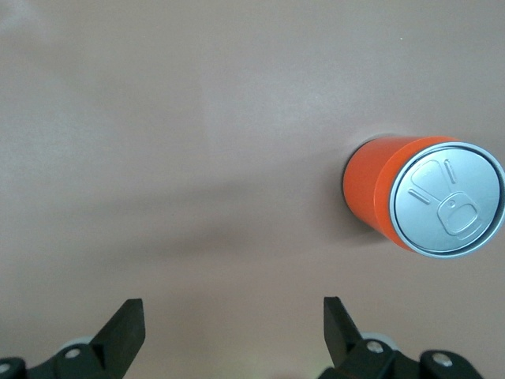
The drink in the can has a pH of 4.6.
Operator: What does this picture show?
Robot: It shows an orange can with a metallic lid on a plain, pale surface, with the black fingers of a gripper at the bottom edge.
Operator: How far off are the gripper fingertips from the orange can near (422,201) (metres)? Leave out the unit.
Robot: 0.362
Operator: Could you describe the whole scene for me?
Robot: An orange can with a silvery pull-tab lid stands on a smooth, plain greyish-beige surface, off to the right. Two dark gripper fingers reach in from the bottom edge. The rest of the surface is empty apart from soft shadows and reflections.
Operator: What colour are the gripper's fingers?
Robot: The gripper's fingers are black.
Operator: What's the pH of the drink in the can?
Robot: A pH of 4.6.
